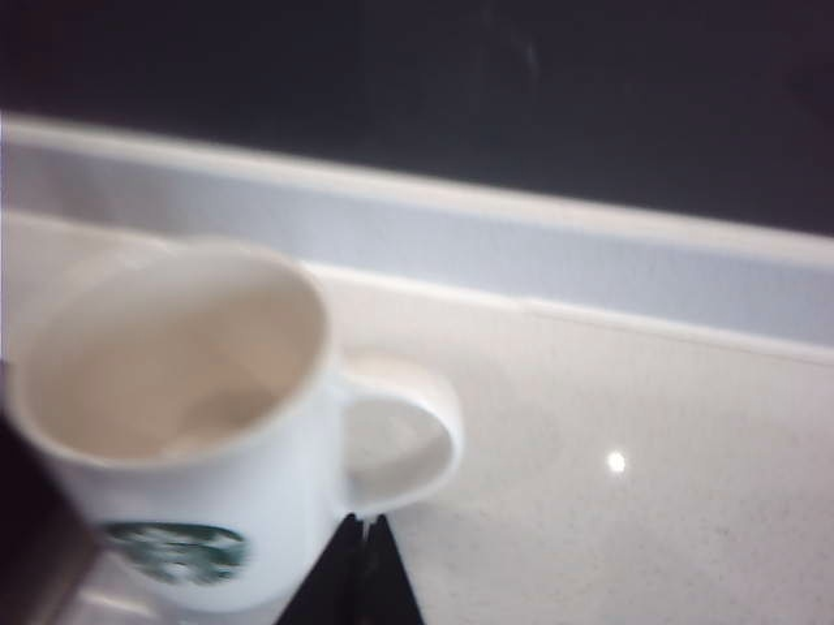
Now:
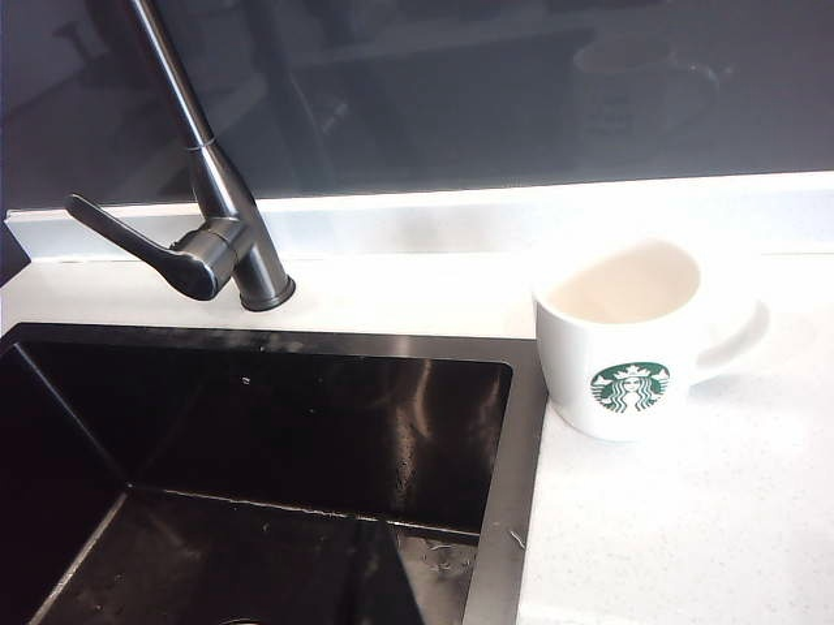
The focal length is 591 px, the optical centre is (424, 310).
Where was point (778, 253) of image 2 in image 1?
[553, 310]
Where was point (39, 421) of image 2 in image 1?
out of view
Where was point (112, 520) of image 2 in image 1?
out of view
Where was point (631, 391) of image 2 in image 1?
[170, 561]
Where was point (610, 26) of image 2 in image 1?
out of view
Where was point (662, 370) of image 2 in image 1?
[219, 534]
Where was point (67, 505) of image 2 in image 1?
out of view
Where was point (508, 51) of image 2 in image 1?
out of view
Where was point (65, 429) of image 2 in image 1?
out of view
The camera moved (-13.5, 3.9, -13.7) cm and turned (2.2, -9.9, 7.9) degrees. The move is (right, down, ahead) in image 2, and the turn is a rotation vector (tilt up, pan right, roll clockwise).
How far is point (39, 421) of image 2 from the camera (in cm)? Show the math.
Same point in image 1: out of view, so can't triangulate
Depth ≈ 54.7 cm
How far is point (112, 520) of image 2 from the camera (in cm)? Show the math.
Same point in image 1: out of view, so can't triangulate
Depth ≈ 61.3 cm
